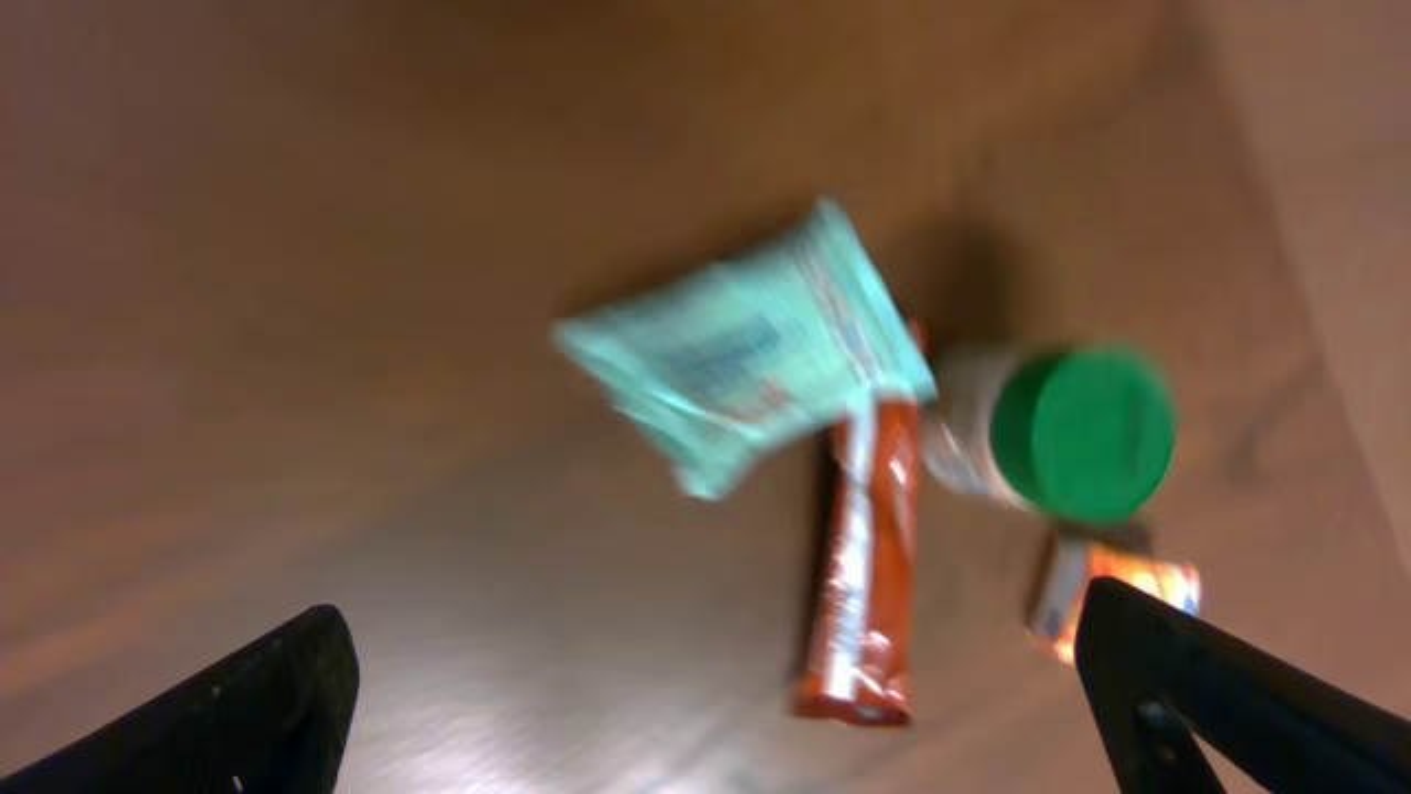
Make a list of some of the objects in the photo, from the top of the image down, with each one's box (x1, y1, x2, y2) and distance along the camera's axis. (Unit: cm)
teal cloth: [553, 201, 935, 498], 28.3 cm
green-capped bottle: [922, 346, 1175, 523], 26.0 cm
red snack bar: [794, 401, 919, 726], 30.4 cm

